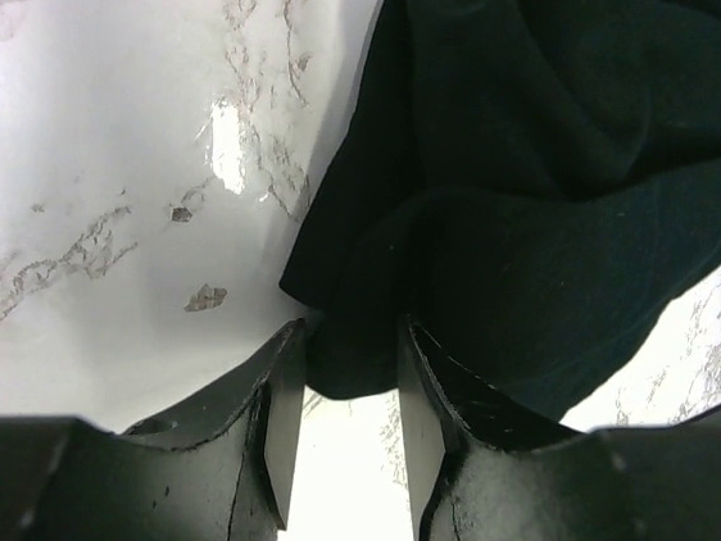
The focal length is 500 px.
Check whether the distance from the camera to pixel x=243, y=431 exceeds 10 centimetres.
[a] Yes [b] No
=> [b] No
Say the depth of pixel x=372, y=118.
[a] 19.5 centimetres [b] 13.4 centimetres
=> [b] 13.4 centimetres
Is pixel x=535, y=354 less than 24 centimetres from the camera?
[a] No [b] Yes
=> [b] Yes
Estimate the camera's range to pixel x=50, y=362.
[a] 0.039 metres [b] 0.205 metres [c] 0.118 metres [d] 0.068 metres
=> [c] 0.118 metres
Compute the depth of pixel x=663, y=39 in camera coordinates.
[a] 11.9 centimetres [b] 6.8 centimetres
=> [a] 11.9 centimetres
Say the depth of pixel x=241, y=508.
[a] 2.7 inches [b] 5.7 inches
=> [a] 2.7 inches
